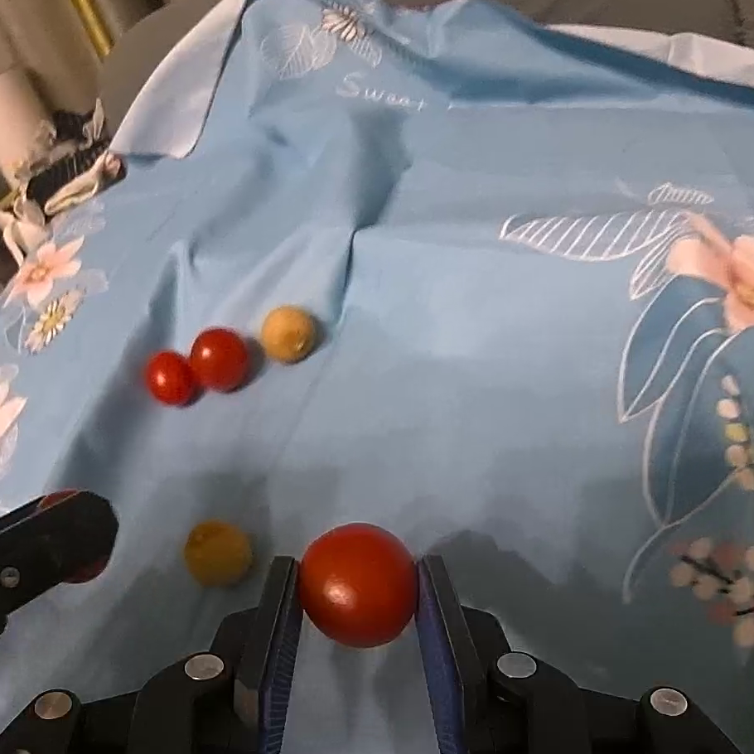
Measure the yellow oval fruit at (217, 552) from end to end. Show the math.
Actual span ≈ 2.4 cm
Opposite edges: (217, 520), (217, 587)
Apparent span = 587 − 520 = 67 px
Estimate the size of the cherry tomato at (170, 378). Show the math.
Actual span ≈ 2.5 cm
Opposite edges: (159, 401), (182, 356)
Apparent span = √((182 − 159)² + (401 − 356)²) = 51 px
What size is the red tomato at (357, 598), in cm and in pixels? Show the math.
Actual span ≈ 2.8 cm
Opposite edges: (357, 523), (357, 647)
Apparent span = 647 − 523 = 124 px
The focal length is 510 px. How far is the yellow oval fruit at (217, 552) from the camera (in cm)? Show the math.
Depth = focal length × actual span / apparent span = 510 × 2.4 / 67 = 18.3 cm
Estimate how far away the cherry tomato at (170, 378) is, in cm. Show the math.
Depth = focal length × actual span / apparent span = 510 × 2.5 / 51 = 25.0 cm
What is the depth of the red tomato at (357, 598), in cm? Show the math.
Depth = focal length × actual span / apparent span = 510 × 2.8 / 124 = 11.5 cm
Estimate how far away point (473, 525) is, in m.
0.175
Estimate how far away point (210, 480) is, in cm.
22.1
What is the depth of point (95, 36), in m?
0.719
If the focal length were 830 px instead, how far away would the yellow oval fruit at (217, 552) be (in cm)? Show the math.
Depth = focal length × actual span / apparent span = 830 × 2.4 / 67 = 29.7 cm
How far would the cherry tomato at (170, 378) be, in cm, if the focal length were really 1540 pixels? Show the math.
Depth = focal length × actual span / apparent span = 1540 × 2.5 / 51 = 75.5 cm
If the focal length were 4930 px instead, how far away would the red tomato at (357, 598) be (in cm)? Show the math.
Depth = focal length × actual span / apparent span = 4930 × 2.8 / 124 = 111.3 cm
